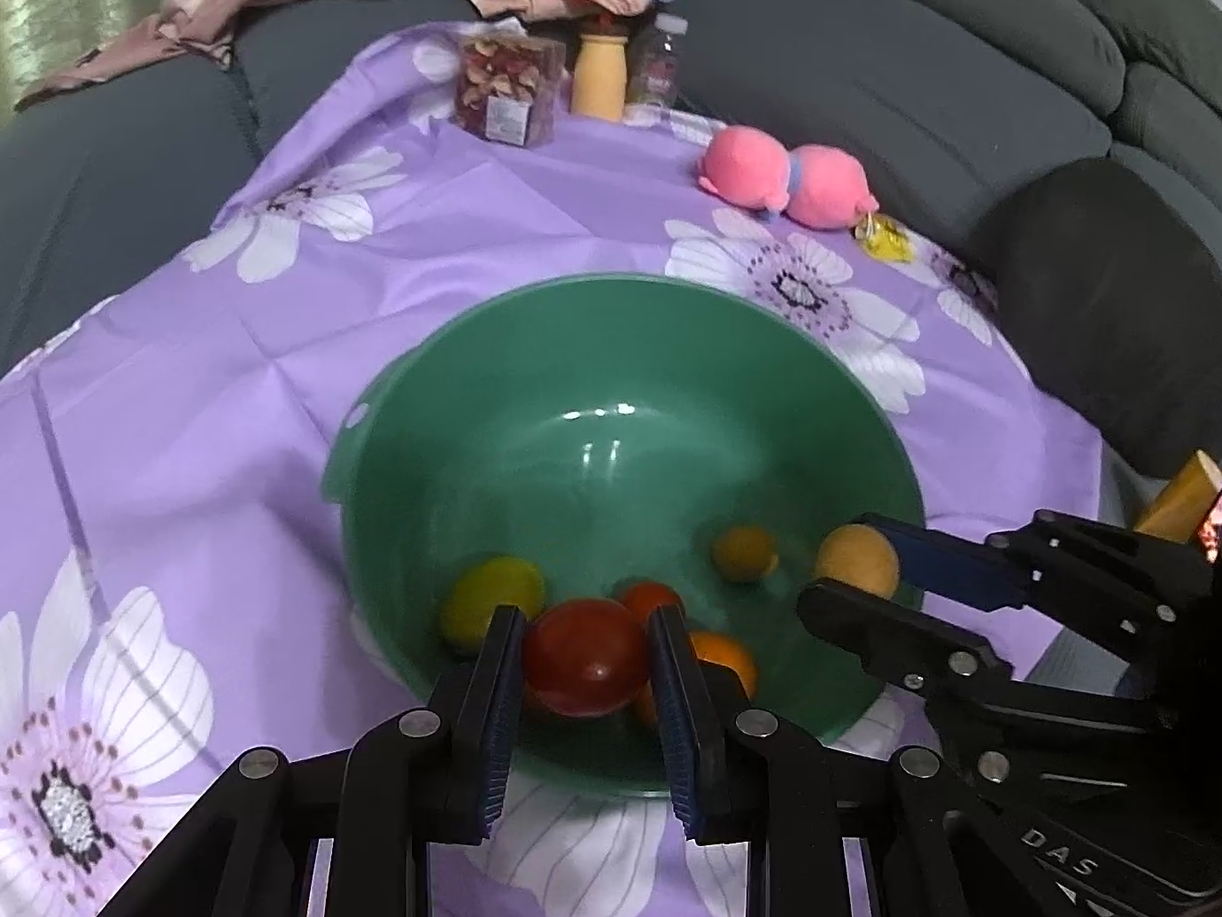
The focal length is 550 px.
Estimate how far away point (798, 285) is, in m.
0.404
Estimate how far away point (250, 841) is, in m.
0.048
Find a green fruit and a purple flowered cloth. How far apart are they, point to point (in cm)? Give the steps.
Green fruit: pixel (498, 582), depth ≈ 19.8 cm
Purple flowered cloth: pixel (168, 422), depth ≈ 24.9 cm
Gap in the image plane ≈ 22.6 cm
Depth gap = 24.9 - 19.8 = 5.1 cm
Straight-line distance = √(gap in the image plane² + depth gap²) = √(22.6² + 5.1²) = 23.2 cm
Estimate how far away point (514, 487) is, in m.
0.245
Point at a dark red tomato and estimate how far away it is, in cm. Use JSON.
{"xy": [586, 649], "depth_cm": 10.6}
